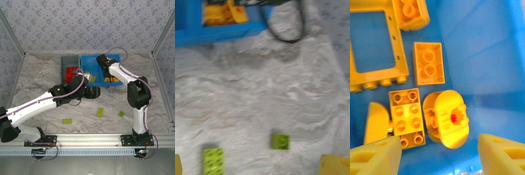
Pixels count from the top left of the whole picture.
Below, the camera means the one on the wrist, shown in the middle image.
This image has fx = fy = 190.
Camera distance of the long green brick at [213, 168]? Give it in inches. Roughly is fine.
11 inches

Q: distance between the small green brick at [280, 141] and the long green brick at [213, 168]? Give it in inches. Roughly is fine.
6 inches

